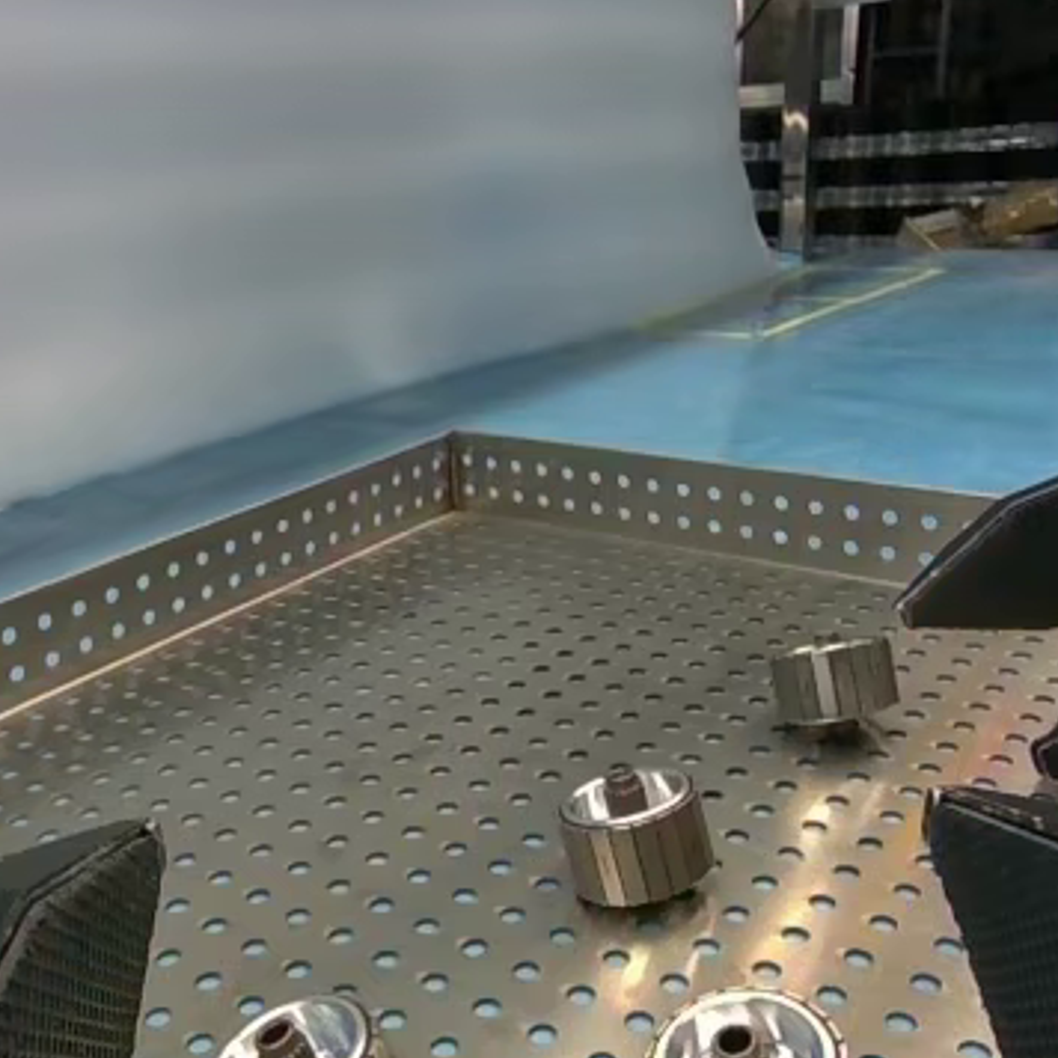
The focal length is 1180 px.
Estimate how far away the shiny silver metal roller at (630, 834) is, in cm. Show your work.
True size ≈ 3.7 cm
Edges: (565, 851), (703, 817)
Apparent size = √((703 - 565)² + (851 - 817)²) = 142 px
Depth = focal length × true size / apparent size = 1180 × 3.7 / 142 = 30.7 cm
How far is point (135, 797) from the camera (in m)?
0.374
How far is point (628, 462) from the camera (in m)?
0.549
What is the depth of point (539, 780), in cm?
36.7
